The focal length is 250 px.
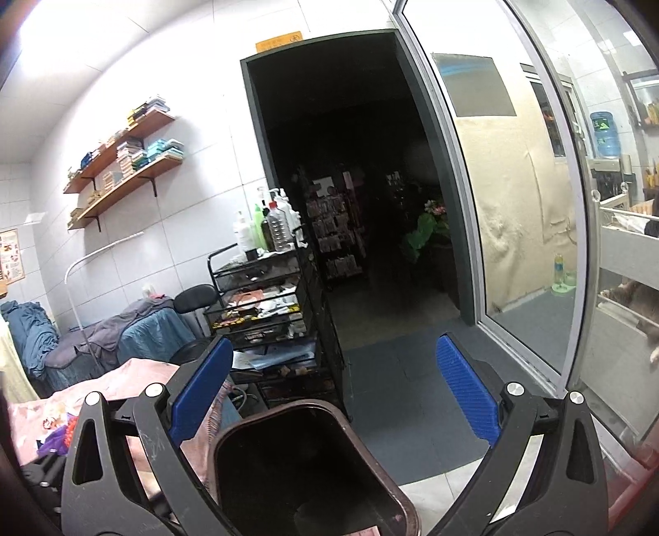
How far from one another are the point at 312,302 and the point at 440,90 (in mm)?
1361

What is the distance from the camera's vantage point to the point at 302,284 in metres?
0.825

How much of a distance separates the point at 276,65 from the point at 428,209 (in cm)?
183.8

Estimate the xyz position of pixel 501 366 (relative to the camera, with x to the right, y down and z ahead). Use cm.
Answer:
(84.7, 50.9, 101.1)

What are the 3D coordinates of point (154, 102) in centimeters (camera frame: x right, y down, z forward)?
(-104.5, -94.4, 95.2)

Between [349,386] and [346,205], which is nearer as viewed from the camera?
[349,386]

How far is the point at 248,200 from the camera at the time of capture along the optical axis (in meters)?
1.293

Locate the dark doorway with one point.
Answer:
(350, 185)

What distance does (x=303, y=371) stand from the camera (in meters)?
0.779

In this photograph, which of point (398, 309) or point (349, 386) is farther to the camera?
point (398, 309)

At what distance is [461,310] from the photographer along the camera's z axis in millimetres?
1575

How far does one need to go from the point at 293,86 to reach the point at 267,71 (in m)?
0.351

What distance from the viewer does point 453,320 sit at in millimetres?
1645

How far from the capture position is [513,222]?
50.76 inches

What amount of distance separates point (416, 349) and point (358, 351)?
401 millimetres

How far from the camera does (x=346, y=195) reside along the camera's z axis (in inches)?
122.78

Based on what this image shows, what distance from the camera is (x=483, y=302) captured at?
1.378 m

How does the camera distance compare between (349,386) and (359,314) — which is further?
(359,314)
